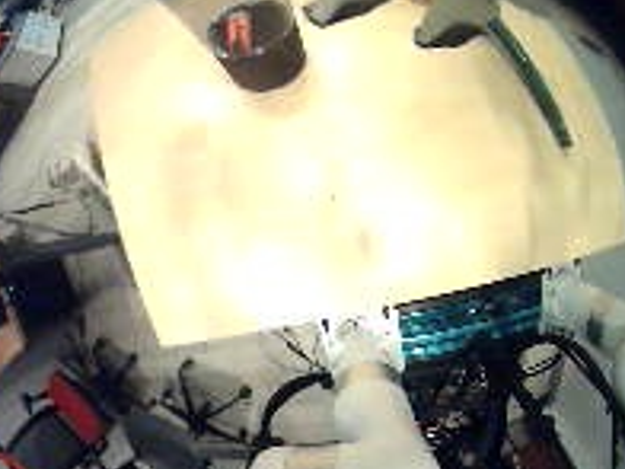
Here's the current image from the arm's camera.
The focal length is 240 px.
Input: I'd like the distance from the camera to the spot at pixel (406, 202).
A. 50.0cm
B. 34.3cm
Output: B
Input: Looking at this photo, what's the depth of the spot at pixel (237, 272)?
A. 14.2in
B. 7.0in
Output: A
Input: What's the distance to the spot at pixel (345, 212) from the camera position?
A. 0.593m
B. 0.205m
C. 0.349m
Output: C
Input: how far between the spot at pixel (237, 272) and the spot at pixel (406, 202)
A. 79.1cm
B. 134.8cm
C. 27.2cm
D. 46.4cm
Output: C
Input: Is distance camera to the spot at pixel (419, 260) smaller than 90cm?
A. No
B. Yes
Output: B
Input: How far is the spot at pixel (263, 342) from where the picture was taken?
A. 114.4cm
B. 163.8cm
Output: A
